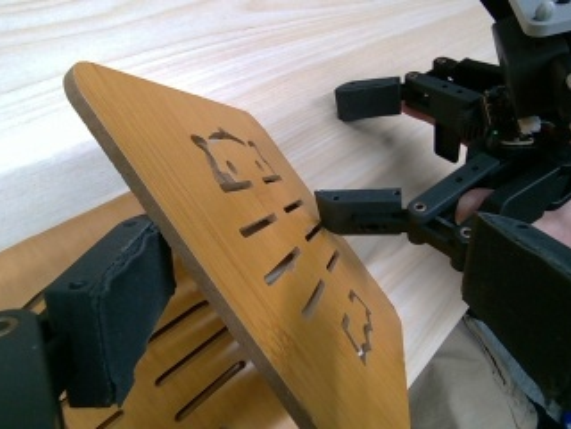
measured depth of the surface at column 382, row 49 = 31 cm
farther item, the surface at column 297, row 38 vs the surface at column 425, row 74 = The surface at column 297, row 38
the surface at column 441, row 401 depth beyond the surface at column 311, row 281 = 12 cm
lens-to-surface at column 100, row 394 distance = 7 cm
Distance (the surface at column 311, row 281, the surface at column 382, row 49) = 25 cm
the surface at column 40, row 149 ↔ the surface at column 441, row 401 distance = 27 cm
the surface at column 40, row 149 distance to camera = 17 cm
